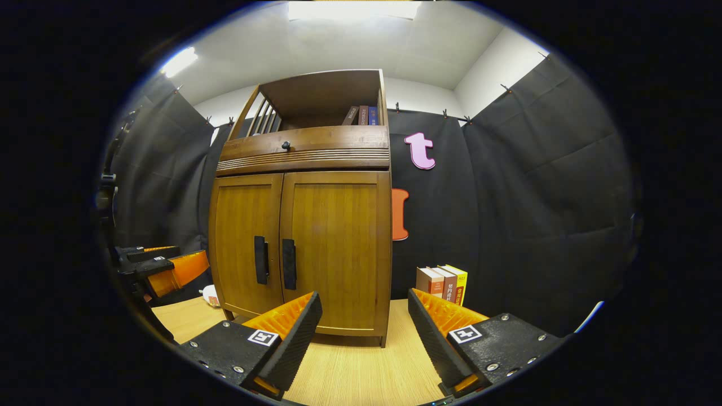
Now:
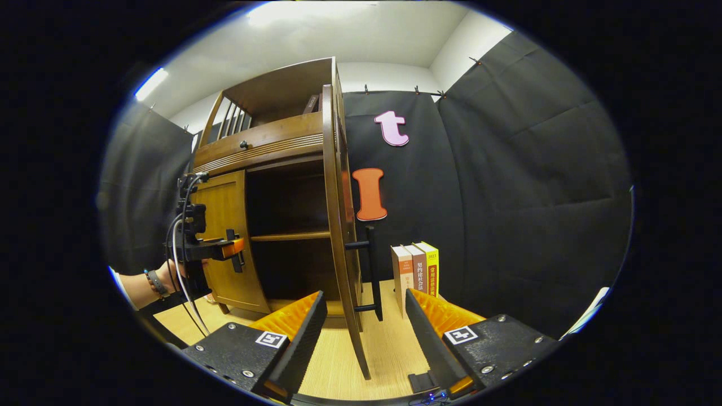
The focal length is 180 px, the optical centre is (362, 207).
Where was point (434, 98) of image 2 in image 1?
[460, 123]
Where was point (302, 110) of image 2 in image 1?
[341, 120]
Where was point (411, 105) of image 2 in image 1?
[439, 129]
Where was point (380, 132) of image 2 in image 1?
[409, 154]
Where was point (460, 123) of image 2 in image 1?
[484, 152]
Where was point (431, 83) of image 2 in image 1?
[456, 107]
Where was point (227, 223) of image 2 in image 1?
[255, 228]
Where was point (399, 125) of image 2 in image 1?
[427, 148]
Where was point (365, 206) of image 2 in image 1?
hidden
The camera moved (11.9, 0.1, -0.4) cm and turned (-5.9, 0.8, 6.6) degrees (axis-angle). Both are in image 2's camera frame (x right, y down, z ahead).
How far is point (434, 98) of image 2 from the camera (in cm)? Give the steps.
In image 1: (460, 123)
Lens distortion: too large to triangulate
Depth ≈ 107.5 cm
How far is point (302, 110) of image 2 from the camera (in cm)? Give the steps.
In image 1: (341, 120)
Lens distortion: too large to triangulate
Depth ≈ 85.8 cm
